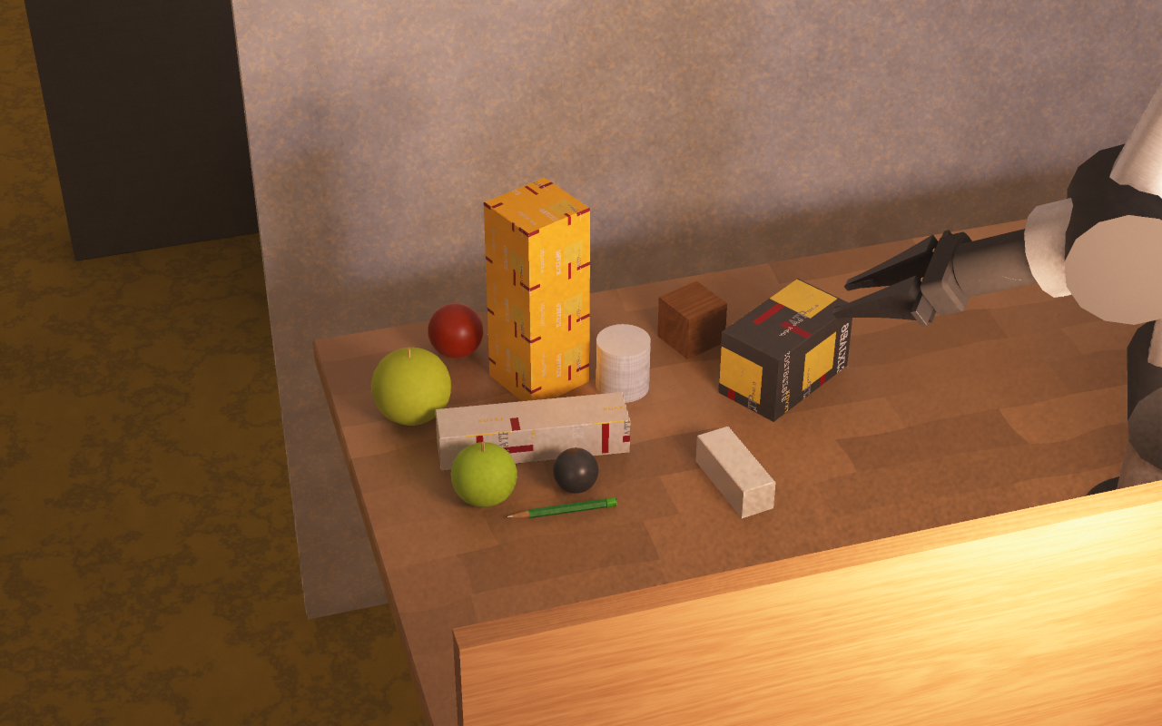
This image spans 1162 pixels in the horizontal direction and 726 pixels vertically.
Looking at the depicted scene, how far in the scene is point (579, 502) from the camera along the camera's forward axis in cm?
173.1

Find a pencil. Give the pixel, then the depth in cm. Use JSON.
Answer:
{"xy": [566, 508], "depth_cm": 172.6}

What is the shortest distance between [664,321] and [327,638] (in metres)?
0.919

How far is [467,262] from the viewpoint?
2.359m

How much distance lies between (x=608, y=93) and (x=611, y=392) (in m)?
0.547

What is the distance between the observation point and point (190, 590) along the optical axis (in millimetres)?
2689

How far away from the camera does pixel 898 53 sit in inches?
92.95

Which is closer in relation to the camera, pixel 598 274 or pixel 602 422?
pixel 602 422

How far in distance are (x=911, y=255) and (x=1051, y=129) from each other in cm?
103.8

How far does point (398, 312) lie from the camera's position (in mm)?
2374

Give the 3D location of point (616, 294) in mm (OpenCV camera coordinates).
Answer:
(39, -74, 2012)

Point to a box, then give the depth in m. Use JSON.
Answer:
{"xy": [783, 349], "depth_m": 1.804}

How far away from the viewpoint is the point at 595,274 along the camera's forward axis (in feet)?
7.968

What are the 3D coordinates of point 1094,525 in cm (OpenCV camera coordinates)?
(36.6, 11.6, 133.0)

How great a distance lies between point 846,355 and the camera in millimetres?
1899

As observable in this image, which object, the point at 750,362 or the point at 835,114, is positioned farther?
the point at 835,114

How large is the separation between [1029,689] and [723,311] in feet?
2.003

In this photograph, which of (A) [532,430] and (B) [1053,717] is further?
(A) [532,430]

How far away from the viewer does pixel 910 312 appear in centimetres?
151.4
